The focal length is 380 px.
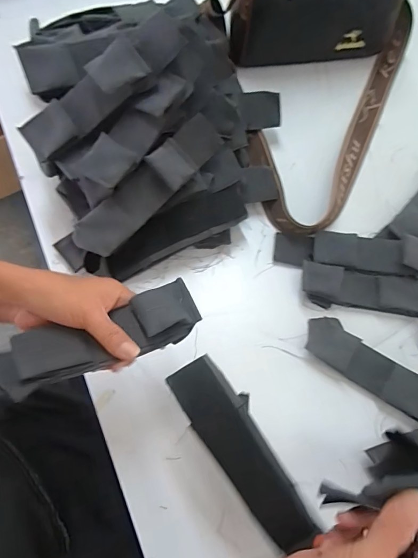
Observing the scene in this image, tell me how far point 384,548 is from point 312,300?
0.29m

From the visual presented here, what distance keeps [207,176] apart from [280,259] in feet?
0.45

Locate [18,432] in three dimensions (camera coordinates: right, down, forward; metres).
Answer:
(-0.221, 0.185, 0.435)

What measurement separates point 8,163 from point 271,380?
125.3 centimetres

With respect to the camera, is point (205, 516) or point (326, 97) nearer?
point (205, 516)

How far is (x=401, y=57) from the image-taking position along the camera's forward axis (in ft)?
2.07

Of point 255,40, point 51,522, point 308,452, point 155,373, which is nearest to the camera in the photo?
point 51,522

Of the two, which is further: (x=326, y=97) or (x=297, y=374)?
(x=326, y=97)

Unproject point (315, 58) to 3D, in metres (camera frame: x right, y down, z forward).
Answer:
(0.168, -0.332, 0.621)

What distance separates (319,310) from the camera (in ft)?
1.51

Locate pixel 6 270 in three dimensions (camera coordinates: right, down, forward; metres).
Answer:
(-0.155, -0.002, 0.301)

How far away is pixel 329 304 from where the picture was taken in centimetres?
46.4

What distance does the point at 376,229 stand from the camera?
50.6cm

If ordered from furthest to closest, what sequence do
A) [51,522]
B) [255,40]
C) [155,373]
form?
[255,40] → [155,373] → [51,522]

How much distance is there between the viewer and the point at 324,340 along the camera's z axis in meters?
0.42

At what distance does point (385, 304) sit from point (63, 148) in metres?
0.41

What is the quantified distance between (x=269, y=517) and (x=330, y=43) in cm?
63.9

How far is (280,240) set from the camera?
501 millimetres

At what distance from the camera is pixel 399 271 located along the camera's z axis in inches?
18.47

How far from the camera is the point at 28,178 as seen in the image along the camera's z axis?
54.5cm

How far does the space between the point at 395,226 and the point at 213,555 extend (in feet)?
1.46

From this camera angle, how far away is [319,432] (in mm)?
401

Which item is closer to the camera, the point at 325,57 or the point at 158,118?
the point at 158,118
